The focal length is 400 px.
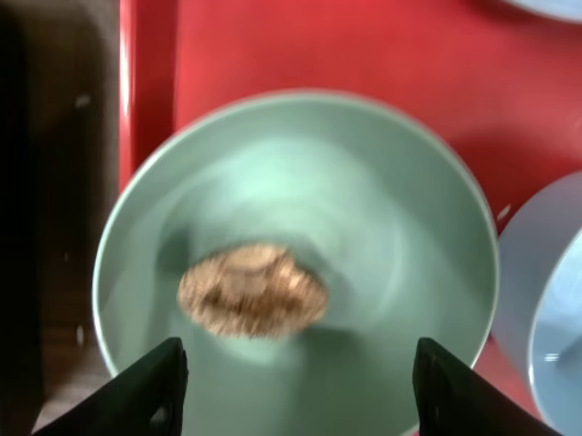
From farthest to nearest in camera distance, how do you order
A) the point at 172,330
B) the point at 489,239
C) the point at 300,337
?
the point at 300,337
the point at 172,330
the point at 489,239

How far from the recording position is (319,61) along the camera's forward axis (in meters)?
0.14

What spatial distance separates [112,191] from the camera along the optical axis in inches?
5.92

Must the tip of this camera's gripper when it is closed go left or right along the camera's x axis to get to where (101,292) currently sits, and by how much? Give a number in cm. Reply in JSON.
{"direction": "left", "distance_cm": 5.5}

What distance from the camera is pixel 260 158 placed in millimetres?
144

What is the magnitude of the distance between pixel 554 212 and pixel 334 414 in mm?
110

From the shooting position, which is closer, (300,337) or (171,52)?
(171,52)

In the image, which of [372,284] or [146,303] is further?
[372,284]

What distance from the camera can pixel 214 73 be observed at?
0.14 m

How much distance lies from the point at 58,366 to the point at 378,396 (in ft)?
0.43

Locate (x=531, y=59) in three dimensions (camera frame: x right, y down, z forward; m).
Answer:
(0.096, -0.063, 0.153)

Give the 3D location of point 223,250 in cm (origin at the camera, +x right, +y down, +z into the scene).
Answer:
(-2.6, 1.2, 15.4)

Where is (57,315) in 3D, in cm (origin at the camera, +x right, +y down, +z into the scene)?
(-9.3, 3.9, 15.9)

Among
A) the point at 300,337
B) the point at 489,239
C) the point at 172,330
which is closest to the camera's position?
the point at 489,239

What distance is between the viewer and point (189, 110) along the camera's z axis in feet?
0.47

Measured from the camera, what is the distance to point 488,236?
125mm

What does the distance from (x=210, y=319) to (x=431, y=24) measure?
140mm

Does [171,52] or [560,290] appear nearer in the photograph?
[171,52]

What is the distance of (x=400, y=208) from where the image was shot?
0.500 feet

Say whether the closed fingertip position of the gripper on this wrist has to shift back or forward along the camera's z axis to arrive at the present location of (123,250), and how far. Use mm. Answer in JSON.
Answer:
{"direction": "forward", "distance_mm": 22}

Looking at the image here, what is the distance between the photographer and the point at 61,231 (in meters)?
0.15

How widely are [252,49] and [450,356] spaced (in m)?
0.12

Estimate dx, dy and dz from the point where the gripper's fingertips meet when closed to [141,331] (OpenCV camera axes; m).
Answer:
(-0.051, 0.003, 0.034)

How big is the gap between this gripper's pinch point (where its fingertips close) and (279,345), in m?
0.07

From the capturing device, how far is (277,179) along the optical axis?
0.490ft

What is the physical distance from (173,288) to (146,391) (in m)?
0.08

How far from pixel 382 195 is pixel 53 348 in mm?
146
